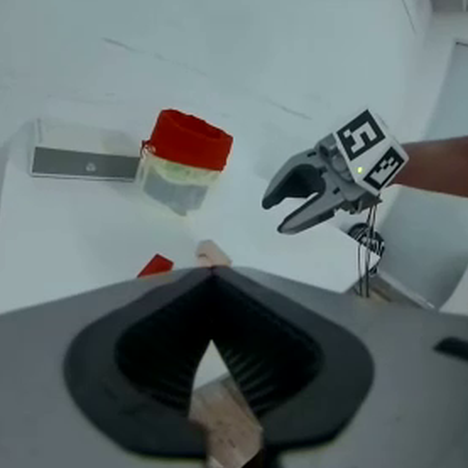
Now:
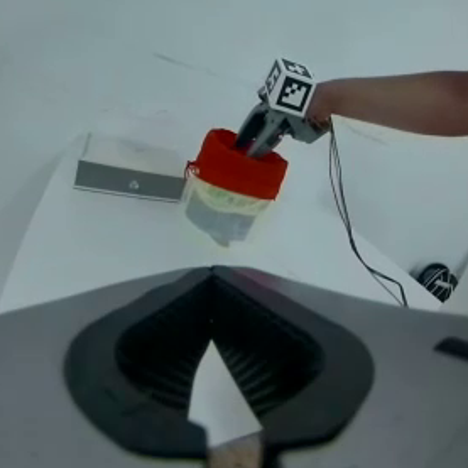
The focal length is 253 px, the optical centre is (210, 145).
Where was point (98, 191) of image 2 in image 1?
[57, 177]
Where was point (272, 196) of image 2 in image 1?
[221, 168]
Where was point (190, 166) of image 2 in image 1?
[145, 145]
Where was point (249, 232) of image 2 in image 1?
[203, 201]
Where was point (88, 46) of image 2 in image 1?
[35, 30]
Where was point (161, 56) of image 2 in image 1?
[108, 40]
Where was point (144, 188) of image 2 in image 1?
[100, 170]
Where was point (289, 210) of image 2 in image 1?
[235, 179]
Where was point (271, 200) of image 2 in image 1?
[220, 171]
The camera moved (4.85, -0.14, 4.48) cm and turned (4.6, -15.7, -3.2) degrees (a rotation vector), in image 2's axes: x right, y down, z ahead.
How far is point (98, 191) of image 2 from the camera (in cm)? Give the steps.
In image 1: (57, 177)
Lens distortion: too large to triangulate
Estimated depth ≈ 50.3 cm
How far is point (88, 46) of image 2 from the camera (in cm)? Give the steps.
In image 1: (35, 30)
Lens distortion: too large to triangulate
Estimated depth ≈ 53.1 cm
